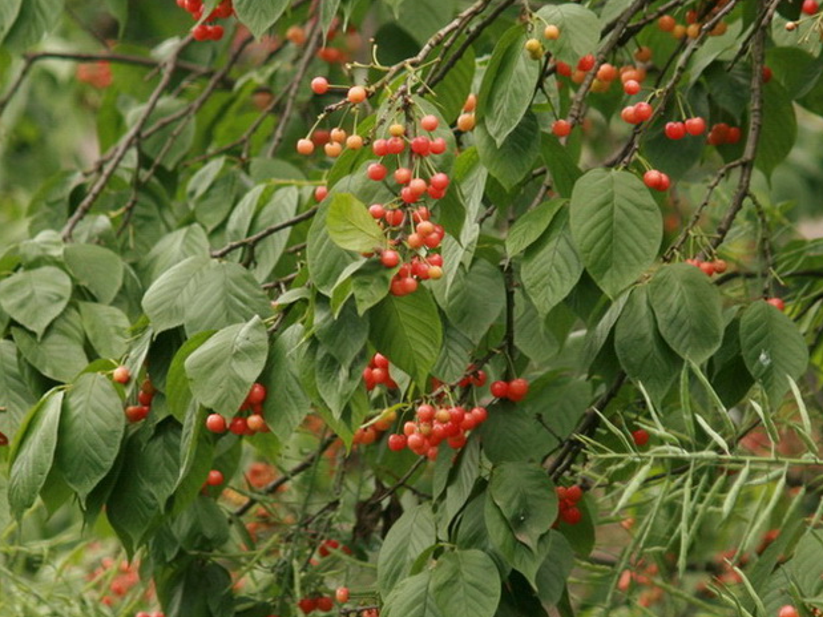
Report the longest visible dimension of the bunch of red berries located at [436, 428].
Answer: 0.2 feet.
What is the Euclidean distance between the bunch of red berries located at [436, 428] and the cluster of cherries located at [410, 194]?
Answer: 0.6 feet.
